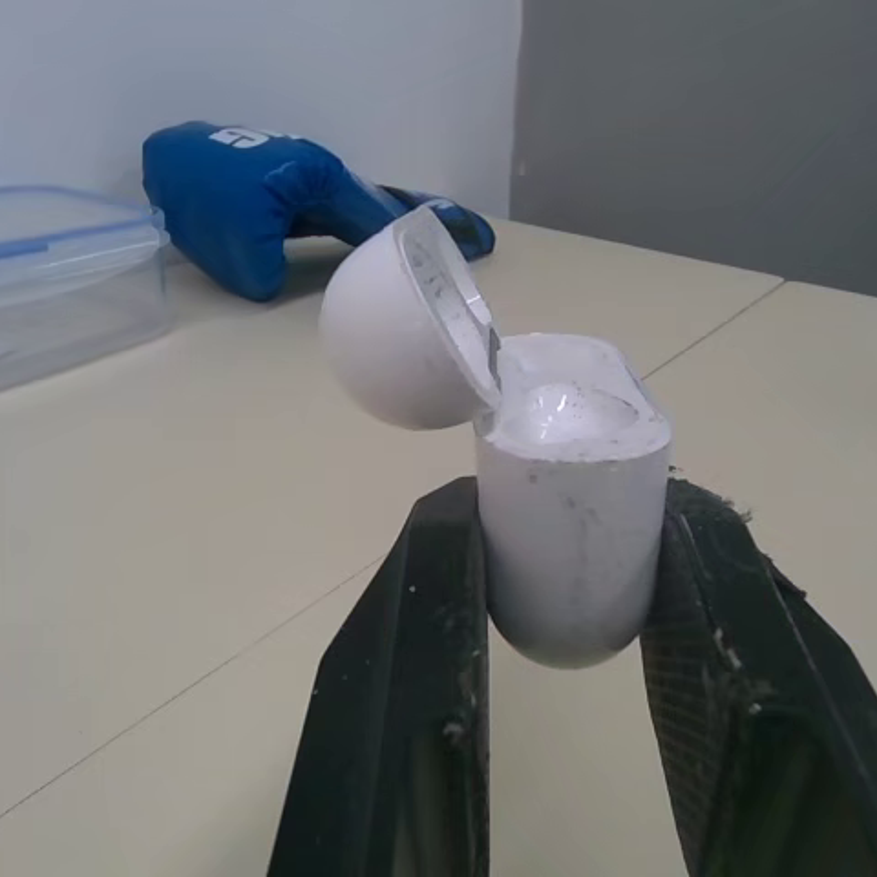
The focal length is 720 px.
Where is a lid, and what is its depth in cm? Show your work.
Position in the image: (410, 338)
Edges: (364, 244), (454, 425)
Size in pixels = sqrt((454 - 364)**2 + (425 - 244)**2) = 202 px
Actual size ~ 2.0 cm
Distance from the camera = focal length * actual size / size in pixels = 720 * 2.0 / 202 = 7.1 cm
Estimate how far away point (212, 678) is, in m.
0.23
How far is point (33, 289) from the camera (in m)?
0.39
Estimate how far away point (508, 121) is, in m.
0.93
